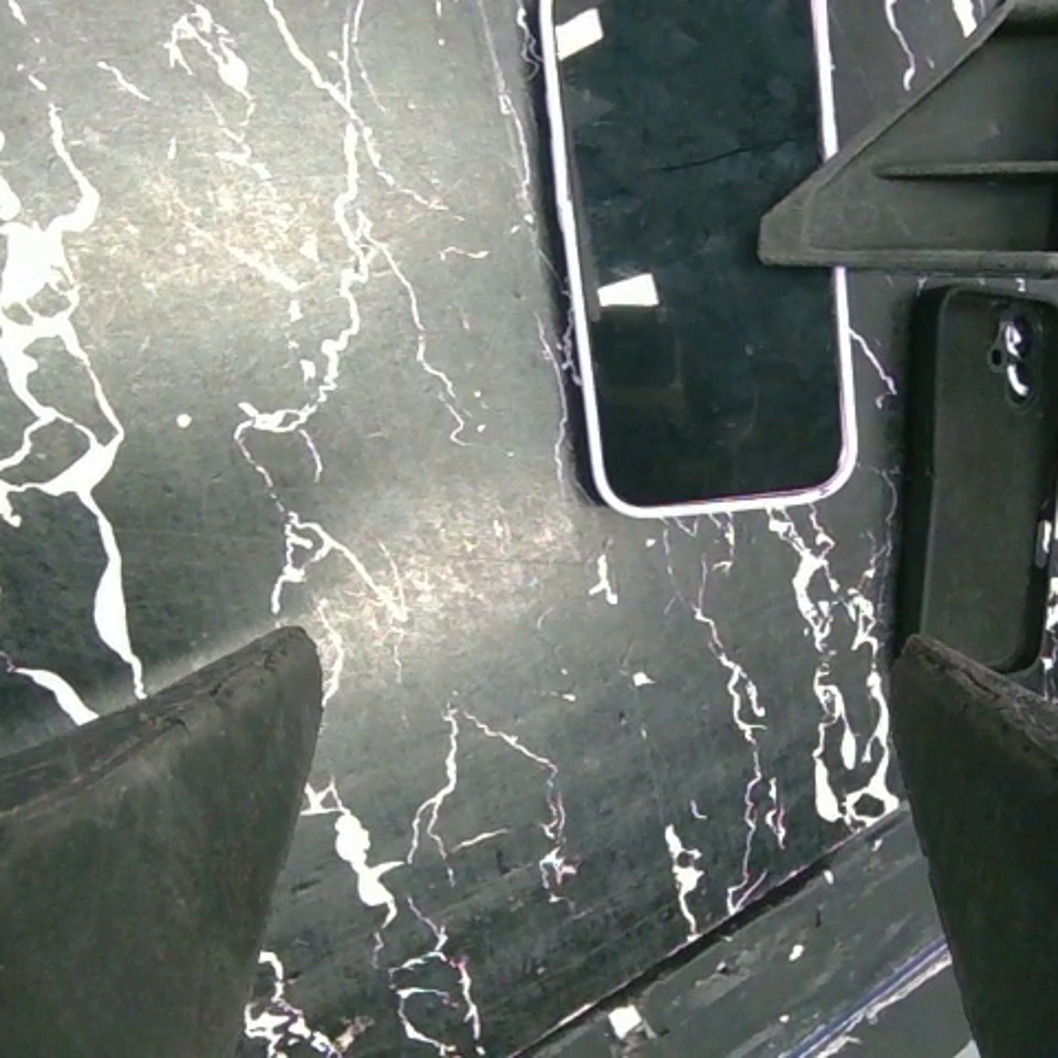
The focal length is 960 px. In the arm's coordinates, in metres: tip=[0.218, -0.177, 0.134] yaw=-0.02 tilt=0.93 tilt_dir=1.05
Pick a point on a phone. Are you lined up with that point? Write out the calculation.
Phone: pixel (691, 115)
Spot straight below the gripper: (362, 567)
Error right in the picture ~ 0.090 m
Error up in the picture ~ 0.125 m
Picture right, in the arm's axes = (cos(yaw), sin(yaw)) = (cos(-0.02), sin(-0.02)) = (1.000, -0.020)
Picture up, in the arm's axes = (-sin(yaw), cos(yaw)) = (0.020, 1.000)
Move = error right * picture right + error up * picture up = 0.090 * (1.000, -0.020) + 0.125 * (0.020, 1.000) = (0.092, 0.123) m
New position = tip + move = (0.218, -0.177) + (0.092, 0.123) = (0.310, -0.054) m
Distance to move = sqrt(0.092**2 + 0.123**2) = 0.154 m
Lined up (within 0.02 m)? 0.154 >= 0.02, so no
